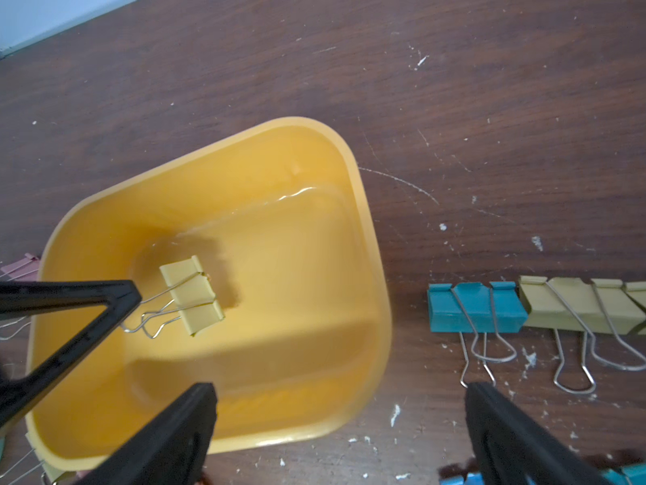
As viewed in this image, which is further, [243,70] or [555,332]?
[243,70]

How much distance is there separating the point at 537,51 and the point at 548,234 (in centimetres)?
13.7

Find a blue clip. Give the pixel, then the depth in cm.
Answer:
(474, 306), 16.5 cm

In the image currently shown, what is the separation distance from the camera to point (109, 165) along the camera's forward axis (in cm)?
32.3

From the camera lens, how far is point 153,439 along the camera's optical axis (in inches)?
2.74

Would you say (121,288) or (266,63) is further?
(266,63)

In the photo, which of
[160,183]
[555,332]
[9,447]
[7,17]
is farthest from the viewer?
[7,17]

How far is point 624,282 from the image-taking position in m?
0.156

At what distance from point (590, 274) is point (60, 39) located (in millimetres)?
711

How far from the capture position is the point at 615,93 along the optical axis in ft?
0.609

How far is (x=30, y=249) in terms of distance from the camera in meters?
0.327

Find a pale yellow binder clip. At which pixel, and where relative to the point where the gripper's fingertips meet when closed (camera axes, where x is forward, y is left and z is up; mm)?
[193, 293], offset (124, 106, 13)

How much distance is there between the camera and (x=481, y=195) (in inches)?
7.69

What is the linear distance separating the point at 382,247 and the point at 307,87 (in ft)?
0.548

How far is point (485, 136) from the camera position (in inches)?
8.05

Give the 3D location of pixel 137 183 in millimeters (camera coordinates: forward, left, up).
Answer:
(203, 137, 40)

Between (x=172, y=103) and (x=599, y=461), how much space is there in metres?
0.451

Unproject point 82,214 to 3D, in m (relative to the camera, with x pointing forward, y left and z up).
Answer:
(0.213, 0.187, 0.020)

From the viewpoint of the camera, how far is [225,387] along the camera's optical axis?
0.692ft
